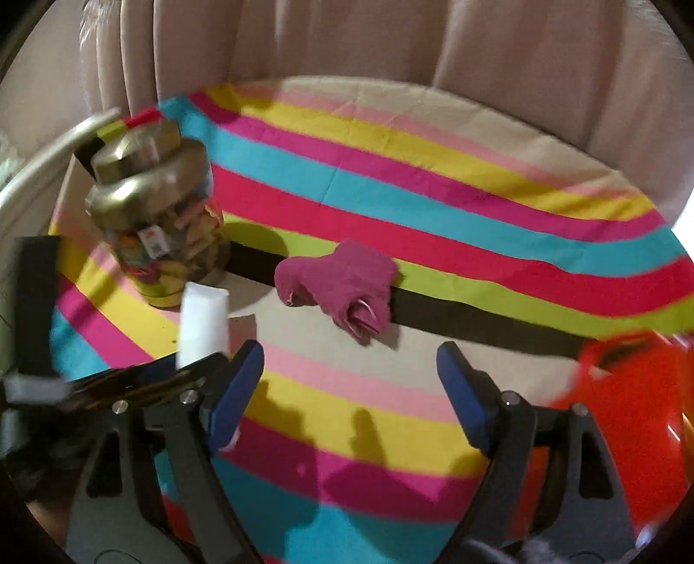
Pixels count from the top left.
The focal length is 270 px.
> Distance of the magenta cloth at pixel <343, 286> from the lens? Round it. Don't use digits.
Twenty-three centimetres.
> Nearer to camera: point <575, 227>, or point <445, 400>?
Point <445, 400>.
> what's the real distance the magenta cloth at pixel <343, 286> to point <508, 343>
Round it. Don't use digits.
Eighteen centimetres.
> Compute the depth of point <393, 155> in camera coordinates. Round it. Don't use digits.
Thirty-eight centimetres.
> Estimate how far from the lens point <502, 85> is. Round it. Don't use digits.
Twenty-seven centimetres.
